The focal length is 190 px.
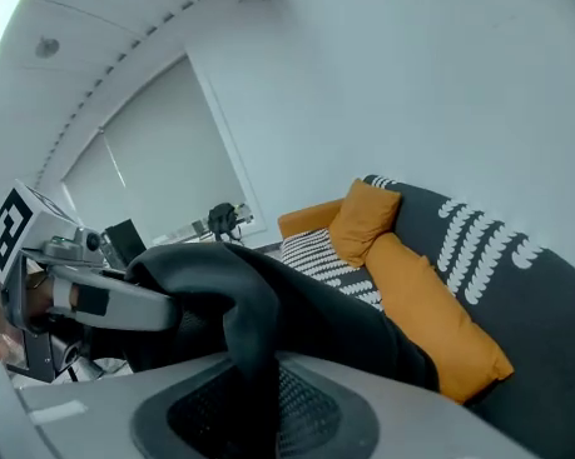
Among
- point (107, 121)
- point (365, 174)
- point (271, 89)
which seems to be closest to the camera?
point (365, 174)

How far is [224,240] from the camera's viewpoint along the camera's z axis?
7.112 feet

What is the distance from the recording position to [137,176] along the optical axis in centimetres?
212.3

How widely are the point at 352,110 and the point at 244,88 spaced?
1105 mm

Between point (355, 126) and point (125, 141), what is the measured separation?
8.893ft

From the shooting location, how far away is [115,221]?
7.835ft

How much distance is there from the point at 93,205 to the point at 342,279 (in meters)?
3.894

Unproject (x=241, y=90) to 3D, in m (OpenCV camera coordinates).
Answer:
(-0.393, -1.333, 1.619)

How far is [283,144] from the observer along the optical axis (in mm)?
1762

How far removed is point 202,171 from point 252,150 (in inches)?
27.14

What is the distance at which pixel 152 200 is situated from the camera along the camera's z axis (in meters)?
2.230

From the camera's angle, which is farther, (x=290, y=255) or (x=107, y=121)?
(x=107, y=121)

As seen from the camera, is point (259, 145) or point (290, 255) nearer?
point (290, 255)

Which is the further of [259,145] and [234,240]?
[234,240]

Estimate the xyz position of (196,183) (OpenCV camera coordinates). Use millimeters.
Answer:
(-1069, -581, 2119)

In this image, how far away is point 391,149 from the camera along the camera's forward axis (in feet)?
2.669

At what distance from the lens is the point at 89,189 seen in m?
2.217

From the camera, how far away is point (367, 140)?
1.047 meters

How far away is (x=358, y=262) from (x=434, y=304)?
42.3 centimetres

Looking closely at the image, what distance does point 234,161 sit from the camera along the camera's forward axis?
186.9 cm

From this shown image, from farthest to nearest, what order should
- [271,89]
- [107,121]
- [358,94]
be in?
1. [107,121]
2. [271,89]
3. [358,94]

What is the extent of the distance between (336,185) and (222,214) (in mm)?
1280

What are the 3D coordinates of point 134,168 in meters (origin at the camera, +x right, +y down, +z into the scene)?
(-2.006, -0.913, 2.083)
